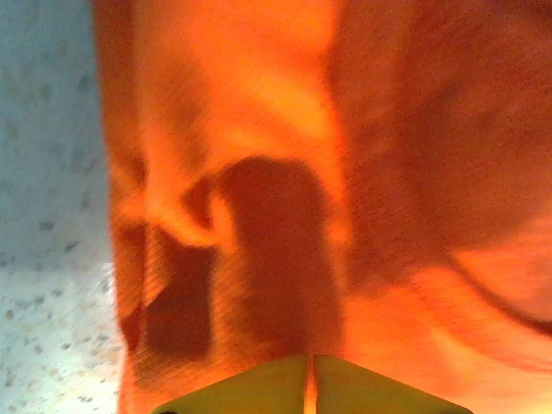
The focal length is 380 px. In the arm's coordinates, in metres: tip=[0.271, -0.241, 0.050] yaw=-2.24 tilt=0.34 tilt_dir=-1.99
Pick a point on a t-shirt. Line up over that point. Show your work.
T-shirt: at (383, 147)
Where the gripper would land: (297, 348)
Gap right in the image: about 0.023 m
Gap up in the image: about 0.051 m
Image right, in the arm's axes = (cos(yaw), sin(yaw)) = (cos(-2.24), sin(-2.24)) = (-0.620, -0.784)
Image up, in the arm's axes = (-sin(yaw), cos(yaw)) = (0.784, -0.620)
Move = gap right * image right + gap up * image up = 0.023 * (-0.620, -0.784) + 0.051 * (0.784, -0.620) = (0.026, -0.050) m
Target = tip + move = (0.271, -0.241) + (0.026, -0.050) = (0.297, -0.291) m
Distance to move = sqrt(0.026^2 + (-0.050)^2) = 0.056 m
Lined up already (within 0.02 m)? 0.056 >= 0.02, so no
